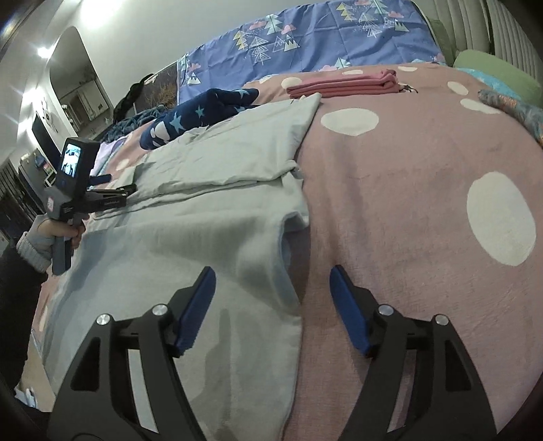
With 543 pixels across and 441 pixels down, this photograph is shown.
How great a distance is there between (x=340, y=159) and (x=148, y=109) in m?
1.52

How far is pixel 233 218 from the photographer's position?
5.26 inches

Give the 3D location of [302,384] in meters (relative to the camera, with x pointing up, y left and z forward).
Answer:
(-0.084, -0.015, 0.077)

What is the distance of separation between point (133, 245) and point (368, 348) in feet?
0.77

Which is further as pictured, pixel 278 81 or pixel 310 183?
pixel 278 81

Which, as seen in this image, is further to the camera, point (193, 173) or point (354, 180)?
point (193, 173)

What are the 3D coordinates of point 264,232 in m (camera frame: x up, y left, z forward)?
(-0.010, 0.004, 0.117)

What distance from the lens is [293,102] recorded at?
0.976ft

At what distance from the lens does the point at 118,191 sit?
26.5 centimetres

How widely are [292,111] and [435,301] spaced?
281 mm

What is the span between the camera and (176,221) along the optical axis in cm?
16.6

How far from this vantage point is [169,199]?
240 mm

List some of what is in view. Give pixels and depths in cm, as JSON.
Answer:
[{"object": "pale grey shirt", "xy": [210, 190], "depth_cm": 21.3}, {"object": "blue sheet", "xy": [322, 41], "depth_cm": 73.0}, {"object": "folded pink cloth", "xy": [343, 85], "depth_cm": 28.0}]

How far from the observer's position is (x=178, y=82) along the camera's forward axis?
1.01 metres

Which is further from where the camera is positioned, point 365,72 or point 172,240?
point 365,72

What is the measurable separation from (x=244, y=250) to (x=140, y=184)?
310 millimetres

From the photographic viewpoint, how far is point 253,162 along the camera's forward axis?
0.693 feet

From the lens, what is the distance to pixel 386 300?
0.09 metres
